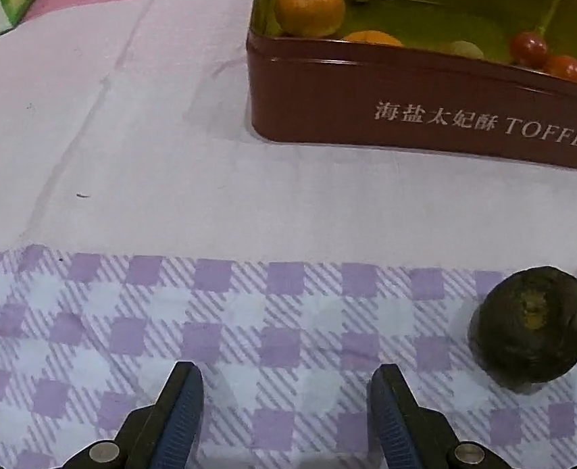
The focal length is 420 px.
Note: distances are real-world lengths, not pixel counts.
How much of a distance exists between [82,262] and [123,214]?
1.04 inches

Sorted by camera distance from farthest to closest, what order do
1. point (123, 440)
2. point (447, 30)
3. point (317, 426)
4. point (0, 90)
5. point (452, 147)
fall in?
point (447, 30), point (0, 90), point (452, 147), point (317, 426), point (123, 440)

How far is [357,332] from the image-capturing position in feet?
0.44

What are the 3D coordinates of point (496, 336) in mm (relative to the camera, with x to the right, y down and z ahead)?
(65, 31, 116)

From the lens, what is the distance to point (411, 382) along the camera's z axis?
123 mm

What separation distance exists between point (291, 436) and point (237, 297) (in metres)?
0.05

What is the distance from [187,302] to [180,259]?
0.02 m

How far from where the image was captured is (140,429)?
8.2 cm

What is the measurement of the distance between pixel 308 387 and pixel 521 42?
0.24 metres

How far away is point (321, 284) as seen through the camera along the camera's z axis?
14.3 centimetres

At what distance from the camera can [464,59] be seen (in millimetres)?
142

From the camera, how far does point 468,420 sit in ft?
0.38

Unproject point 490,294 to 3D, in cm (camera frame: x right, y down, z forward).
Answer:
(6.8, 1.9, 12.8)

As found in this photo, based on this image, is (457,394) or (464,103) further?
(464,103)

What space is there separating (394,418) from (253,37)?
141 millimetres

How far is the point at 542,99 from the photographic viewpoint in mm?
151

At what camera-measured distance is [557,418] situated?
11.4 centimetres

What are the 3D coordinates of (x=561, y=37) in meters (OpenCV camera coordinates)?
(0.221, -0.164, 0.257)

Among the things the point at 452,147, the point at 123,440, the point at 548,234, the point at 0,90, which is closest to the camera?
the point at 123,440

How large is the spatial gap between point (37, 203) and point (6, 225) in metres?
0.02

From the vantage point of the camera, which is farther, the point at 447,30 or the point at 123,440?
the point at 447,30

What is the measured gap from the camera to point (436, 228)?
0.16 m

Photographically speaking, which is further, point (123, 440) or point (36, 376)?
point (36, 376)
